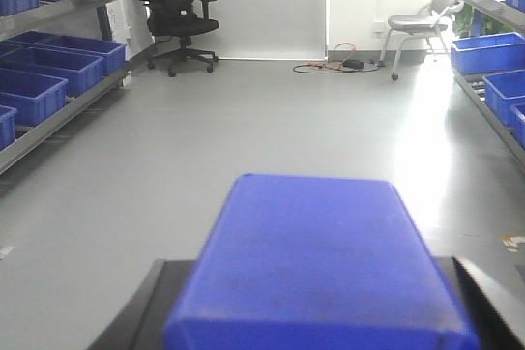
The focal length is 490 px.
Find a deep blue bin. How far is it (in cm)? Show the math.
Location: (316, 301)
Edges: (182, 291), (452, 291)
Apparent size = 452 - 182 = 270 px
Actual size ≈ 4.3 cm
Depth = focal length · actual size / apparent size = 490 · 4.3 / 270 = 7.8 cm
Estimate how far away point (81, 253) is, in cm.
182.8
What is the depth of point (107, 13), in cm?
353.7
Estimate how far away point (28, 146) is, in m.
2.364
